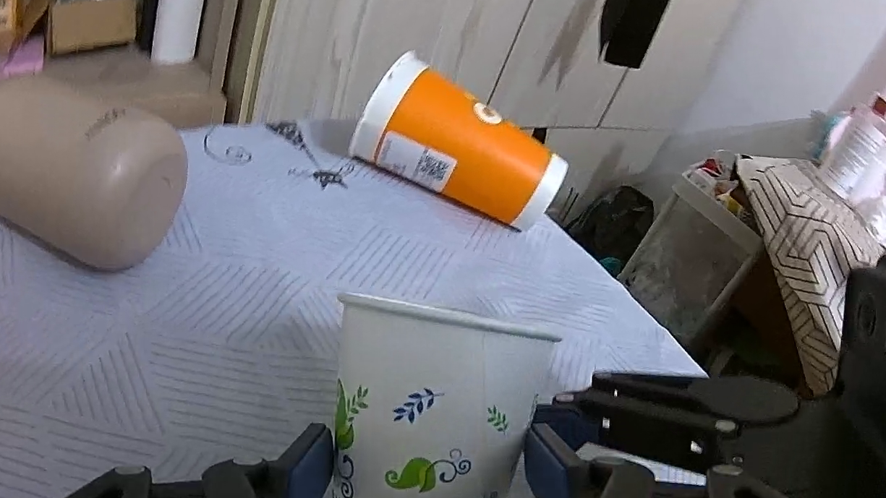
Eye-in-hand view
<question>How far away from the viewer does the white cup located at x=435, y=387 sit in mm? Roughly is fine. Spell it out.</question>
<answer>One hundred thirty millimetres.</answer>
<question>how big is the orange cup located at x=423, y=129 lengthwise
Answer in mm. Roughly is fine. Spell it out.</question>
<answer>One hundred thirty-eight millimetres.</answer>
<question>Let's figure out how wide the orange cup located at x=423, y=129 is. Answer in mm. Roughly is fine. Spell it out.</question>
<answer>Sixty-nine millimetres.</answer>
